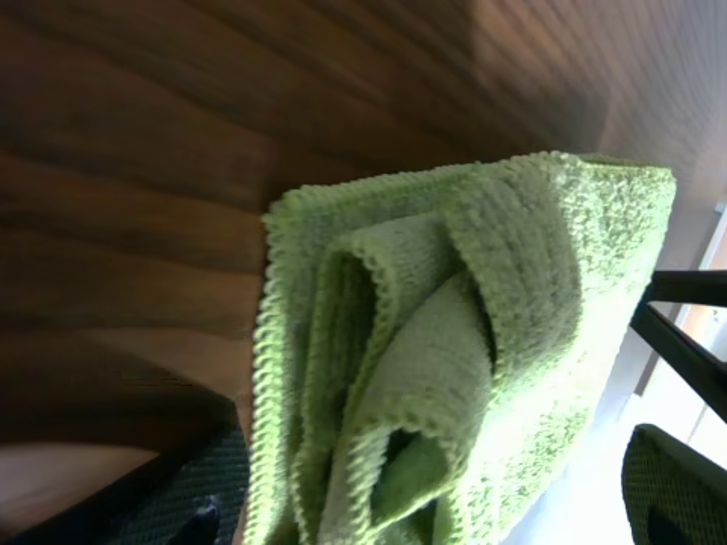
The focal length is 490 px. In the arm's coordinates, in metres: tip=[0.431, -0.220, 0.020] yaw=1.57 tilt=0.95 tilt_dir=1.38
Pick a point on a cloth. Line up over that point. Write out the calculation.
Cloth: pixel (461, 273)
Where the gripper would land: (353, 401)
Error right in the picture ≈ 0.020 m
Error up in the picture ≈ 0.027 m
Picture right, in the arm's axes = (cos(yaw), sin(yaw)) = (cos(1.57), sin(1.57)) = (0.001, 1.000)
Picture up, in the arm's axes = (-sin(yaw), cos(yaw)) = (-1.000, 0.001)
Move = error right · picture right + error up · picture up = 0.020 · (0.001, 1.000) + 0.027 · (-1.000, 0.001) = (-0.027, 0.020) m
New position = tip + move = (0.431, -0.220) + (-0.027, 0.020) = (0.404, -0.200) m
Distance to move = √((-0.027)² + 0.020²) = 0.034 m
Lined up to begin with (within 0.02 m)? 0.034 ≥ 0.02, so no
